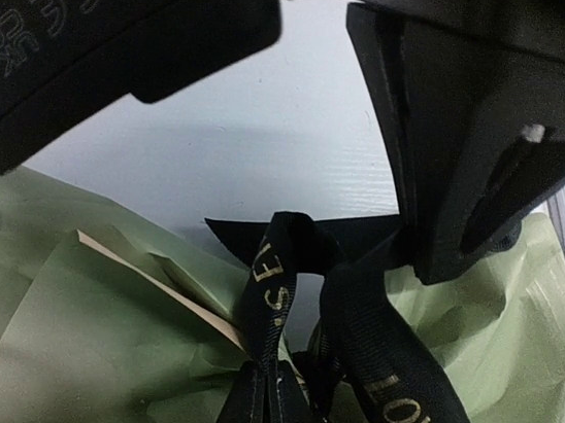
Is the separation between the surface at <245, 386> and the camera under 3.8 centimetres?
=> Nope.
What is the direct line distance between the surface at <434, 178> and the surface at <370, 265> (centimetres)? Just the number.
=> 3
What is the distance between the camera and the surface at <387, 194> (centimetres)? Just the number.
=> 20
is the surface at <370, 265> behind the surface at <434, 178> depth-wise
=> Yep.
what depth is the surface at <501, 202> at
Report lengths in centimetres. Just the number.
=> 8
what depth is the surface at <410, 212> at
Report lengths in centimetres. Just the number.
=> 8
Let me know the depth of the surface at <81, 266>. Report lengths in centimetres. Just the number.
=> 11
